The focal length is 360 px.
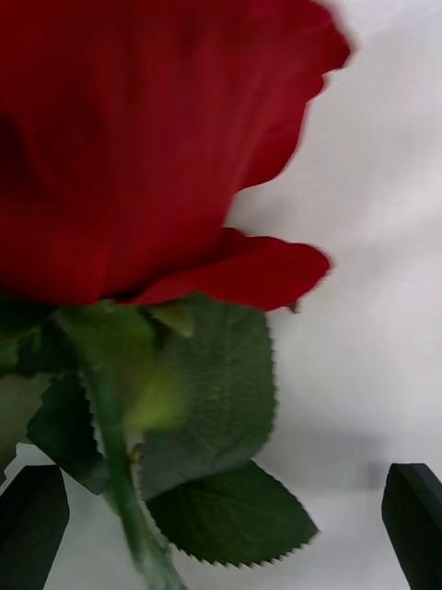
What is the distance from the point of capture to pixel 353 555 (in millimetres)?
116

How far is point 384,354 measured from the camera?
0.098 m

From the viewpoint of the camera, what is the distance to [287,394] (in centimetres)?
10.7

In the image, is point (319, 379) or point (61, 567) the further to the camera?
point (61, 567)

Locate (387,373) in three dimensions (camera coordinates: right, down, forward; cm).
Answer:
(4.7, 2.1, 9.9)

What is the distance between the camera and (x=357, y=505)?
0.366 ft

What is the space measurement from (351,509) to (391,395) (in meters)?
0.042

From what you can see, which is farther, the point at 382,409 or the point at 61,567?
the point at 61,567

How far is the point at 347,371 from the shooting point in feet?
0.331

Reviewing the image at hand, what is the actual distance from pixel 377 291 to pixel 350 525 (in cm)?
7.6

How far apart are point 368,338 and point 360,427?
0.027 meters

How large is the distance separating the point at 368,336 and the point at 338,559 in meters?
0.078

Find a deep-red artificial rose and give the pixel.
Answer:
(138, 138)

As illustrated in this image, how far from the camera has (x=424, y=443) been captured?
10.3 cm

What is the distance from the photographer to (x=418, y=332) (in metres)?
0.097

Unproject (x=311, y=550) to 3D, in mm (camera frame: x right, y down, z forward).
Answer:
(32, 84, 118)

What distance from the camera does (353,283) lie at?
0.317 ft
